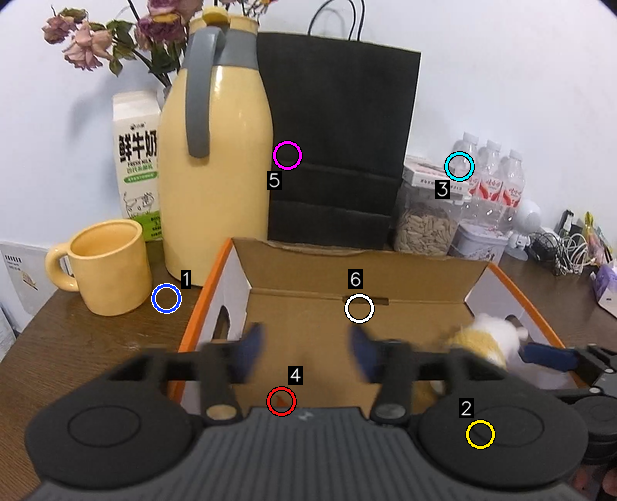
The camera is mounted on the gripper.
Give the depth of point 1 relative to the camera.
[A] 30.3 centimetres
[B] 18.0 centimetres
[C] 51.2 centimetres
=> A
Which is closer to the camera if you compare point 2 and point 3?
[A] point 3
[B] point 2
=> B
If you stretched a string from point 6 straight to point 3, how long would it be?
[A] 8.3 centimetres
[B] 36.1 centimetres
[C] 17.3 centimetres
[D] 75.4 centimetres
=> B
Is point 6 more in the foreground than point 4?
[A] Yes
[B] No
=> B
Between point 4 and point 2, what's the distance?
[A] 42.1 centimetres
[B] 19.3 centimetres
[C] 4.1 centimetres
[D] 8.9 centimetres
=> B
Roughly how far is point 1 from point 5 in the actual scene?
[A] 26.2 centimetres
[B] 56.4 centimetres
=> A
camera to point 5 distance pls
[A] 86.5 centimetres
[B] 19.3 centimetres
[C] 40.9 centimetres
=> C
